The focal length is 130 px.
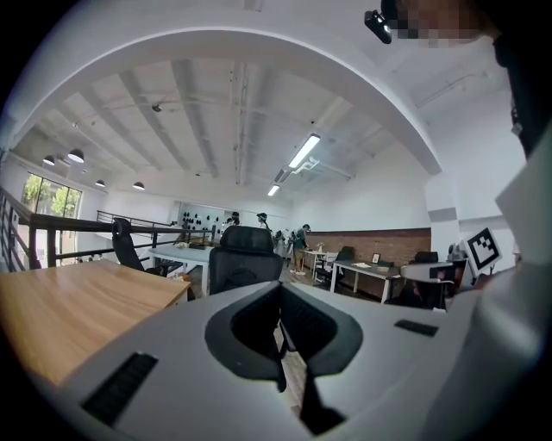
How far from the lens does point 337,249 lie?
11.246 feet

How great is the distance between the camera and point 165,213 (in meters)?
4.914

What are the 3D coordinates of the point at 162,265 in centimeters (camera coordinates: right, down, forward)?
(-128.7, 51.7, 113.0)

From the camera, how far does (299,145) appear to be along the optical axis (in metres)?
2.973

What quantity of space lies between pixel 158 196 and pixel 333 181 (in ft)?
24.312

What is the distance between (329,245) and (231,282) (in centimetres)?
354.7

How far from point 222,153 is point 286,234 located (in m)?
4.032

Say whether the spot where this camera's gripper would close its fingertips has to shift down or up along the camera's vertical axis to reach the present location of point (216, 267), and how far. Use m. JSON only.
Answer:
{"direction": "down", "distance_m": 0.281}

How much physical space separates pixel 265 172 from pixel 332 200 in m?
2.686

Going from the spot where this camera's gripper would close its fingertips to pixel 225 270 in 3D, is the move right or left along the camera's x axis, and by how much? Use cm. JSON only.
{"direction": "left", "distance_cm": 36.8}

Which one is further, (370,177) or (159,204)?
(159,204)

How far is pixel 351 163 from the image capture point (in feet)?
9.707

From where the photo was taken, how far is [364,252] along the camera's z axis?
2592 mm

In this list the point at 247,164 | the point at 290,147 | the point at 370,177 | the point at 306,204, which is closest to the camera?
the point at 370,177

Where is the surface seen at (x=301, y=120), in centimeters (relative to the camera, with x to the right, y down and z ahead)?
(47.4, -202.6, 225.6)

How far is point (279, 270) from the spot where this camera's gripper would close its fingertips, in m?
0.861

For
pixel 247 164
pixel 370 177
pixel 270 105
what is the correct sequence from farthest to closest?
pixel 247 164, pixel 370 177, pixel 270 105

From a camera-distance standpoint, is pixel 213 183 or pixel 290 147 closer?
pixel 290 147

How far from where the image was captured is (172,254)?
129.6 cm

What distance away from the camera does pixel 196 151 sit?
3.947 meters

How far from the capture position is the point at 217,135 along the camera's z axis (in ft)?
10.192

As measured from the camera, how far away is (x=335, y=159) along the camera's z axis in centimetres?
302.1

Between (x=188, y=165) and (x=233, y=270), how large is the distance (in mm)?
6363

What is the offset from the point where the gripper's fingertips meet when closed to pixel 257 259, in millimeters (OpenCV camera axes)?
(-155, 234, 792)

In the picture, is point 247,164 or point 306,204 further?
point 306,204

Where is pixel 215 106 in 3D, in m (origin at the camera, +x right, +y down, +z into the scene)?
(-1.355, -2.450, 2.124)

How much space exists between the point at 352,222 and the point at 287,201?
383.2 centimetres
